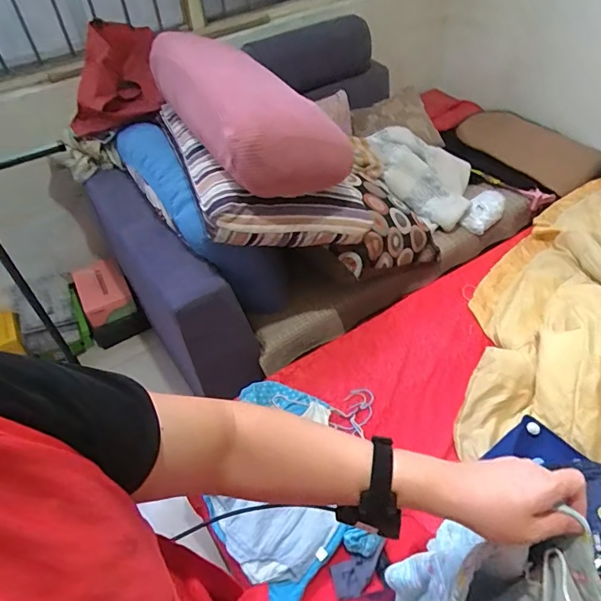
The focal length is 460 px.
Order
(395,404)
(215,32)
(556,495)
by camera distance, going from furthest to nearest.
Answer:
1. (215,32)
2. (395,404)
3. (556,495)

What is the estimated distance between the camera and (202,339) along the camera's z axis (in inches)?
56.96

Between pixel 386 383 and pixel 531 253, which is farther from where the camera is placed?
pixel 531 253

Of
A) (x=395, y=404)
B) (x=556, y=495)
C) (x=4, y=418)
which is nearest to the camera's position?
(x=4, y=418)

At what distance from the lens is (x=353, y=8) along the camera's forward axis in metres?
2.296

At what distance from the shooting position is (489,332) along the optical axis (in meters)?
1.452

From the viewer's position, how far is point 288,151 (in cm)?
107.5

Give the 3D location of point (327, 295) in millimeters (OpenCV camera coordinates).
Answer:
(94, -19, 1600)

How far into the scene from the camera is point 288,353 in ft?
5.242

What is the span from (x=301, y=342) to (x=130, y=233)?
68.4cm

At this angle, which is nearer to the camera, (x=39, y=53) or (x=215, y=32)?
(x=39, y=53)

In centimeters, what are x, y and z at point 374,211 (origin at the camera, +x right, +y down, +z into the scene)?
(23.2, -28.0, 145.3)

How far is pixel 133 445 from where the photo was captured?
336 mm

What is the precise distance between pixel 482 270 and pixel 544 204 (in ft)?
1.981

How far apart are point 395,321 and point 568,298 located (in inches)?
21.61

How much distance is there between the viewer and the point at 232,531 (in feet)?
3.335

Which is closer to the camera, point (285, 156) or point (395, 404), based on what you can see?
point (285, 156)

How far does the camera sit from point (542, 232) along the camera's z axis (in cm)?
169.5

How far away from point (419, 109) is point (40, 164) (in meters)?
1.770

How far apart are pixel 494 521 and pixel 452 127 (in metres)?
2.345

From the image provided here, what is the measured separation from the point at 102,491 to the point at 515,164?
2.375 metres

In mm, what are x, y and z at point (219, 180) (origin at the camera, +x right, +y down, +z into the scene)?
(-207, -306, 1177)

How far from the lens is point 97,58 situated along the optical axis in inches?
62.04
